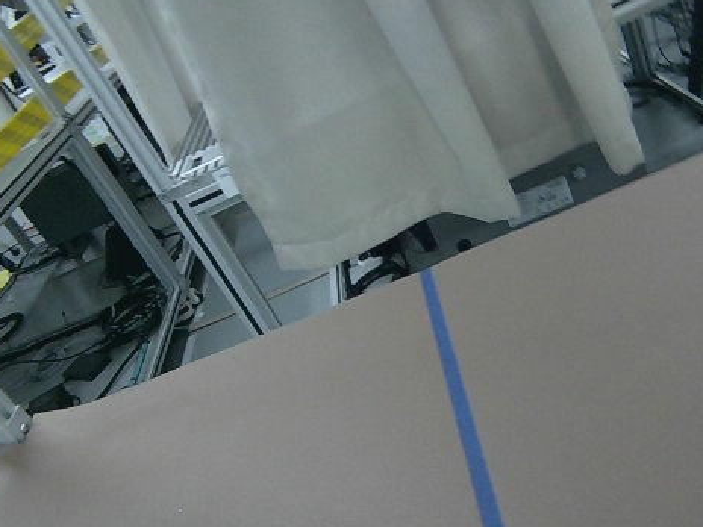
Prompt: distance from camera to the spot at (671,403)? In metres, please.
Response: I'd estimate 0.364 m.

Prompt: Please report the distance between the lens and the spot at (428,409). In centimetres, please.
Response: Somewhere near 44.2 cm.

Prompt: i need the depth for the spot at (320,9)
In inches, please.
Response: It's 39.6 in away.

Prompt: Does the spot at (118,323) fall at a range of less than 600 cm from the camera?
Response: yes

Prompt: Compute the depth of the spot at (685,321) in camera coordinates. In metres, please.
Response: Maybe 0.405 m.

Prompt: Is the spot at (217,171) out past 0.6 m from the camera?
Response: yes

